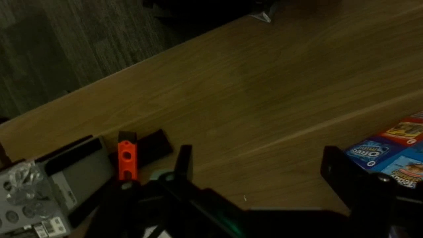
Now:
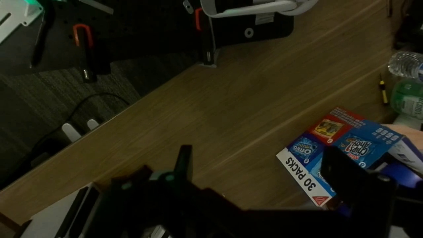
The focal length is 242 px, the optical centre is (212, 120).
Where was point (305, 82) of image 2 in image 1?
[382, 65]
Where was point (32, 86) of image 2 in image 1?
[85, 61]
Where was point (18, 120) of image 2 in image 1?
[63, 91]
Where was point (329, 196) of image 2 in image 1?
hidden
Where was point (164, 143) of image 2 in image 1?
[189, 106]
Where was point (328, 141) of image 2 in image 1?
[409, 142]
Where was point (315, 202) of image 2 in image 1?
hidden
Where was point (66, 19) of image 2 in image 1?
out of view
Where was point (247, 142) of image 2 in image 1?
[290, 132]
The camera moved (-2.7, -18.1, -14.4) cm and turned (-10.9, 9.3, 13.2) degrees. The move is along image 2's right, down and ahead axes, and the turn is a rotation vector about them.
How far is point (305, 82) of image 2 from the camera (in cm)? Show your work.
Match in image 1: (382, 65)
Lens distortion: small
With the camera's turn undone = (382, 65) rotated by (10.9, -9.3, -13.2) degrees = (318, -12)
Parallax in y = -12 - 82 = -94 px
Pixels from centre = -12 - 120 = -132 px
Depth = (focal length * move down - pixels from centre * move ahead) / parallax = (242 * (-18.1) - (-132) * (-14.4)) / (-94) = (-4380.2 - 1900.8) / (-94) = -6281 / (-94) = 66.8 cm
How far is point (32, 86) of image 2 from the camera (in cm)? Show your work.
Match in image 1: (85, 61)
Lens distortion: small
With the camera's turn undone = (85, 61) rotated by (10.9, -9.3, -13.2) degrees = (2, 42)
Parallax in y = 42 - 86 = -44 px
Pixels from centre = 42 - 120 = -78 px
Depth = (focal length * move down - pixels from centre * move ahead) / parallax = (242 * (-18.1) - (-78) * (-14.4)) / (-44) = (-4380.2 - 1123.2) / (-44) = -5503.4 / (-44) = 125.1 cm
